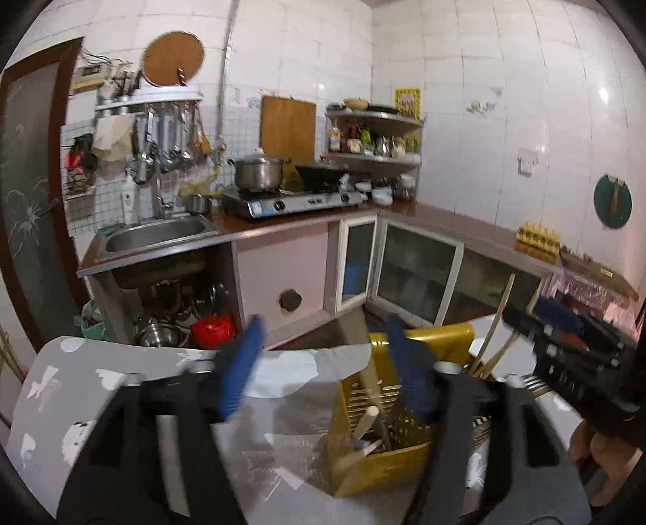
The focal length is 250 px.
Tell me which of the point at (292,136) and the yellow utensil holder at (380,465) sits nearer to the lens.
the yellow utensil holder at (380,465)
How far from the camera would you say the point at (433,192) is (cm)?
about 173.4 centimetres
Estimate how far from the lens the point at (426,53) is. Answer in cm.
about 136.7 centimetres
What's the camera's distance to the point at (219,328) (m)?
about 1.058 metres
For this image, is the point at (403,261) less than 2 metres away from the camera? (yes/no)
yes
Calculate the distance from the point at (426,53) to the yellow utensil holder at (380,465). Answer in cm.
about 230.2 centimetres
